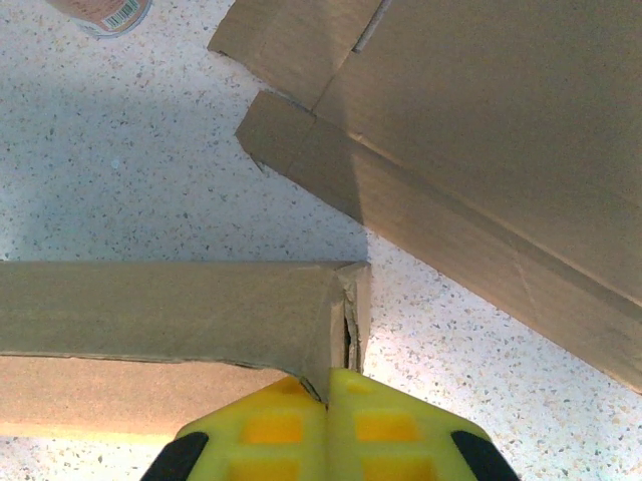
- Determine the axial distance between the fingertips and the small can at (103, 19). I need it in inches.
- About 10.3 inches along the axis.
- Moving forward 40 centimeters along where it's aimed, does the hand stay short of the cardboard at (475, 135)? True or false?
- False
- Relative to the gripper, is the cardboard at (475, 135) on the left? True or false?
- False
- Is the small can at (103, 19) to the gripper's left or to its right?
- The answer is left.
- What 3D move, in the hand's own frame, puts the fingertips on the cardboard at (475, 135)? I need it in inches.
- Move the gripper 3.9 inches to the right, 0.9 inches up and 7.8 inches forward.
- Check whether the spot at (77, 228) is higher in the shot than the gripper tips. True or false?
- True.
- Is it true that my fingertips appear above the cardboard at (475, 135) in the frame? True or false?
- False.
